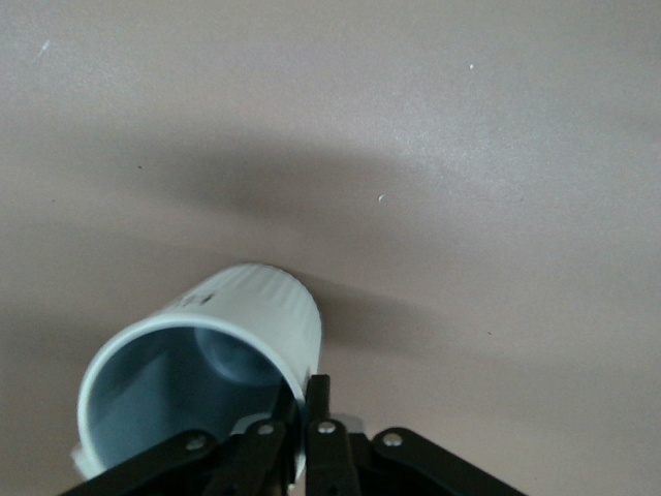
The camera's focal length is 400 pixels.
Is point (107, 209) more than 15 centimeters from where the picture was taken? yes
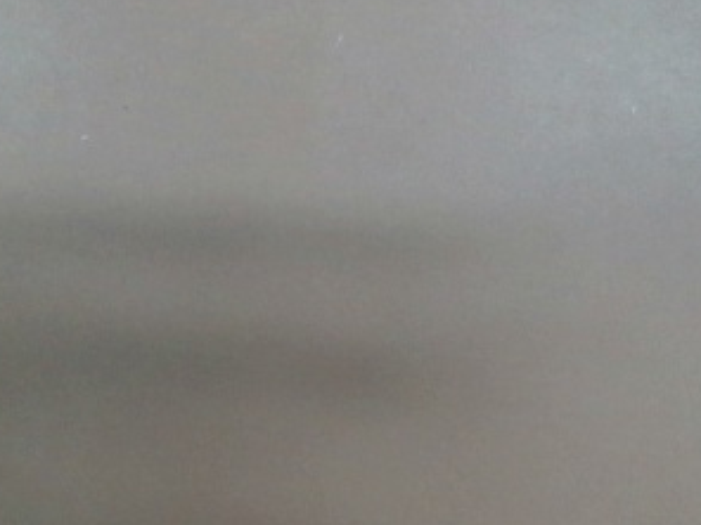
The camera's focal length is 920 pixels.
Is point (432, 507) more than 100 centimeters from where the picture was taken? no
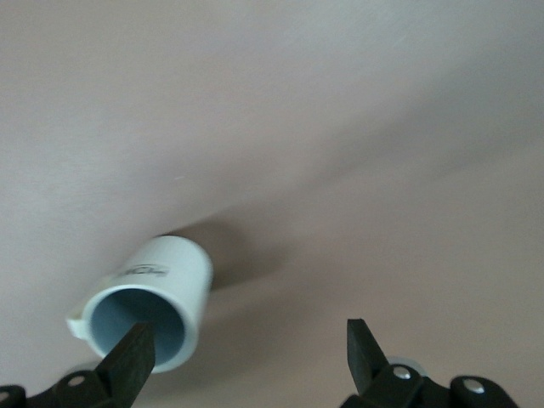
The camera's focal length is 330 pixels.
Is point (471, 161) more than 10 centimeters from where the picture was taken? yes
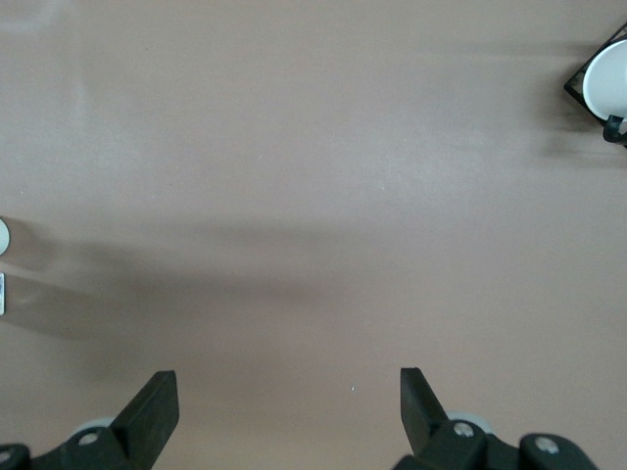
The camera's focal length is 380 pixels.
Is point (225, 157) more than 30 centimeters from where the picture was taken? yes
